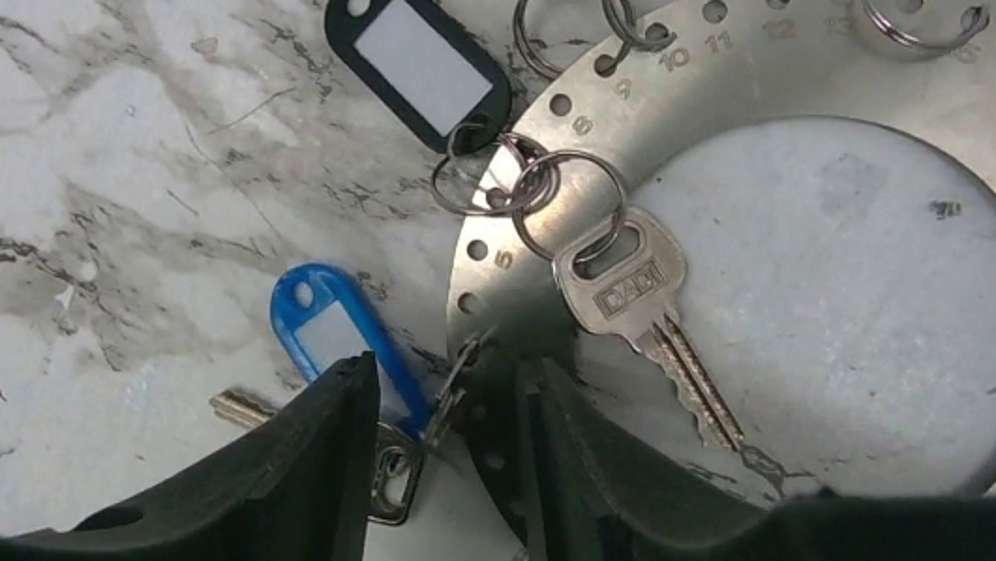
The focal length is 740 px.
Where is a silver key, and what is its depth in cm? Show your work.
Position in the image: (627, 301)
Edges: (598, 224), (706, 441)
Size in pixels = √((706 - 598)² + (441 - 224)²) = 242 px
True size ≈ 5.0 cm
Depth = focal length × true size / size in pixels = 740 × 5.0 / 242 = 15.3 cm
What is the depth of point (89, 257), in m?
0.177
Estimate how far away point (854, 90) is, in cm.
13.9
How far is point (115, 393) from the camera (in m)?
0.179
